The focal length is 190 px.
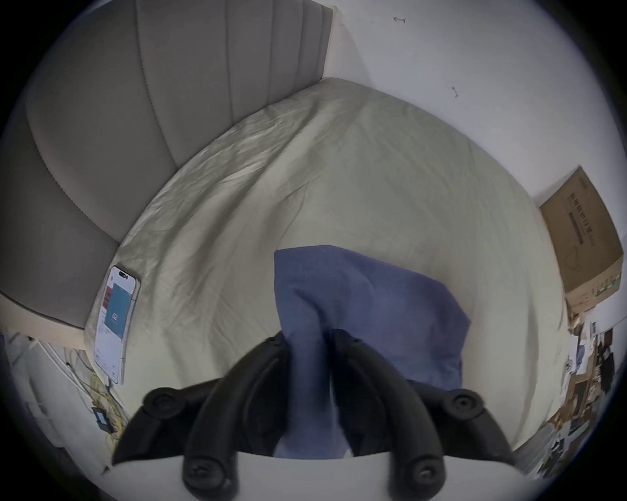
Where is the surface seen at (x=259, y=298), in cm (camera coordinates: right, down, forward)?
(-5.7, 4.9, 18.3)

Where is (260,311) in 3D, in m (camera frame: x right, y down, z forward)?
(-0.054, 0.061, 0.178)

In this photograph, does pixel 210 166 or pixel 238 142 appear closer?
pixel 210 166

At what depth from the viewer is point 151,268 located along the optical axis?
0.176 metres

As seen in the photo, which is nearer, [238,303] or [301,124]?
[238,303]

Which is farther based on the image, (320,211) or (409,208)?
(409,208)

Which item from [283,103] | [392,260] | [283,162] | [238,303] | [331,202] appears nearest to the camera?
[238,303]

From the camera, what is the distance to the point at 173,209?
21.6cm

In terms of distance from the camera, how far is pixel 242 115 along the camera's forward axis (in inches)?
13.09

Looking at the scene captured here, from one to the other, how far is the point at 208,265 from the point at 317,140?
287 mm

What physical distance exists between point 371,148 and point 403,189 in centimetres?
11.4

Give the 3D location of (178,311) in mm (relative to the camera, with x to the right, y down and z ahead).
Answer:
(-150, 67, 162)

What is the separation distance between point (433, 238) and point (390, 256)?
0.094 m

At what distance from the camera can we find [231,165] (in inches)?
10.29

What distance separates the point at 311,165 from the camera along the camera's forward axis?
279 mm

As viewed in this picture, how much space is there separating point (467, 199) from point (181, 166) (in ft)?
1.933

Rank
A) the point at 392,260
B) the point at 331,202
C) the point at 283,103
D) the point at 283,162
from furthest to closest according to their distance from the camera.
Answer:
the point at 283,103, the point at 283,162, the point at 331,202, the point at 392,260

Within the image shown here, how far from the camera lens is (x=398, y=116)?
45.2 cm

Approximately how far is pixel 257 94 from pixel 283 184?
0.309 m

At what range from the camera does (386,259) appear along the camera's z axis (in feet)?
0.736

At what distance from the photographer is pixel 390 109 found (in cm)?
47.5

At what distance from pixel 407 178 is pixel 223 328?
36.9 cm

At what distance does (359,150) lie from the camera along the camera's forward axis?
0.316m
